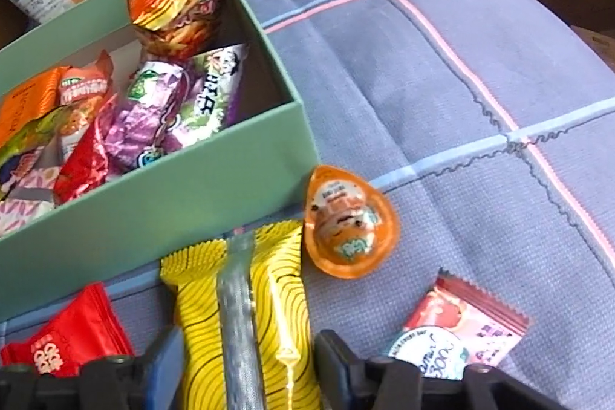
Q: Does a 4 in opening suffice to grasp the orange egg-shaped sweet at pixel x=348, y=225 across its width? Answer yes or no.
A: yes
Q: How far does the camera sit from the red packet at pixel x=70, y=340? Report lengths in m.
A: It's about 0.186 m away.
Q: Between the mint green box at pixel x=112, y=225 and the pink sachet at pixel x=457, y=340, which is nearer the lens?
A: The pink sachet is in front.
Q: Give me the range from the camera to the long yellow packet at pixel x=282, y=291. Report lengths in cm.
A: About 14.0 cm.
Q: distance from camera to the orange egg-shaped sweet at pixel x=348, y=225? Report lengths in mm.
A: It's about 174 mm away.
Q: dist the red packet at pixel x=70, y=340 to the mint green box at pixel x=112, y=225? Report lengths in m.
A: Estimated: 0.055 m.
